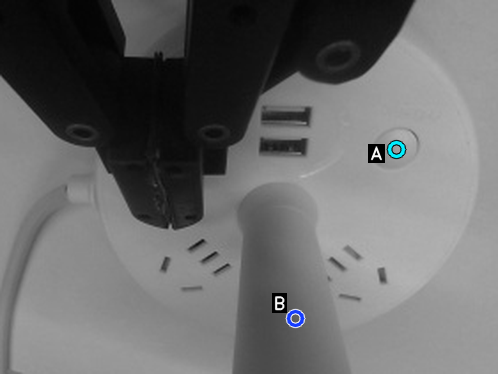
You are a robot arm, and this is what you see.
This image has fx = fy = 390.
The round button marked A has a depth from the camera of 105 mm.
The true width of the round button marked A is 12 mm.
